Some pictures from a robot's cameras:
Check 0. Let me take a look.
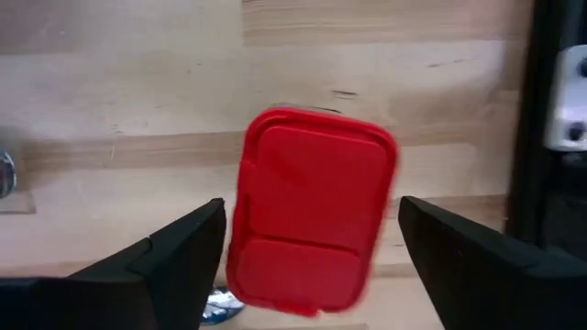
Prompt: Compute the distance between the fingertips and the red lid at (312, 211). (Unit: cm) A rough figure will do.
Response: 2 cm.

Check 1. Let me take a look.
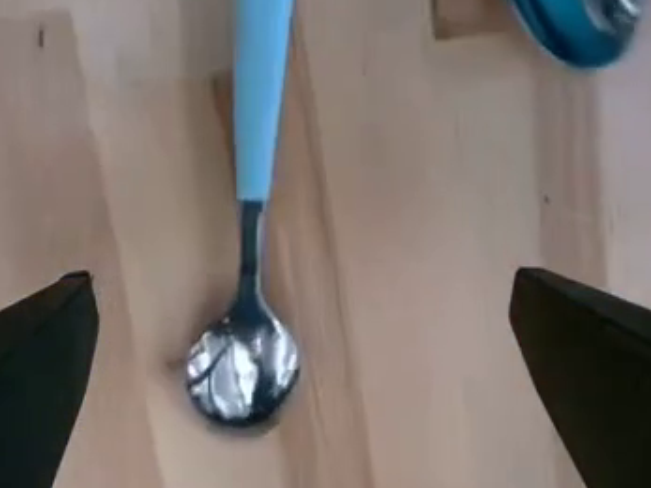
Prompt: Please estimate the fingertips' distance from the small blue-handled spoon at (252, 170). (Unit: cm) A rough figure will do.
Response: 5 cm.

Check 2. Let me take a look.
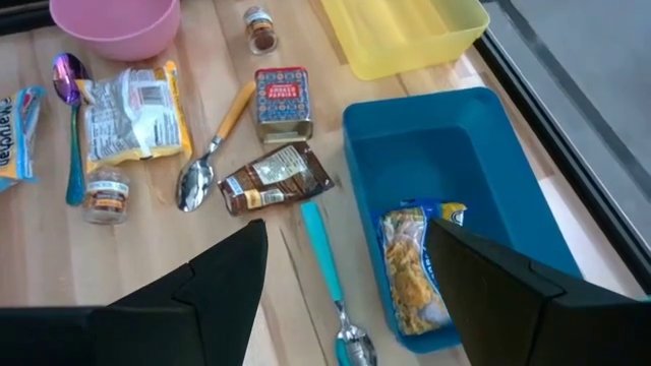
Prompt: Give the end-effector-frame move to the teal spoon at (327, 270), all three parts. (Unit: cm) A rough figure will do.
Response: 1 cm left, 16 cm down, 20 cm forward.

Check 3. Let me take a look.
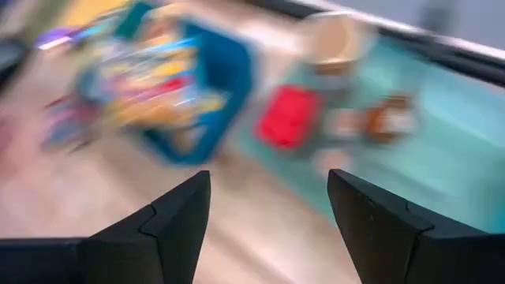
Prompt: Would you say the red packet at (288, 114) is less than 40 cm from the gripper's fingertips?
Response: Yes.

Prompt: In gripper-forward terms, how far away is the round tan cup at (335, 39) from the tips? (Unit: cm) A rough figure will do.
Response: 16 cm.

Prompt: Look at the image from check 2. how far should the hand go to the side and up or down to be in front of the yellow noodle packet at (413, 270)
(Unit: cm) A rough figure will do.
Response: 8 cm right, 15 cm down.

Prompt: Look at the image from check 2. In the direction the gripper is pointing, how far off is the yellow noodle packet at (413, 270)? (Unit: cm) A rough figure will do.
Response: 19 cm.

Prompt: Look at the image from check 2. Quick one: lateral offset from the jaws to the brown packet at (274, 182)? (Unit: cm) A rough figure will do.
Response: 7 cm left.

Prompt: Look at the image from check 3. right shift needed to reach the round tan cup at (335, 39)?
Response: Yes.

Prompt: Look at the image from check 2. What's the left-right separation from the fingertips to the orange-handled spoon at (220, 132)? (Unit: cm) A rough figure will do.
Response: 14 cm left.

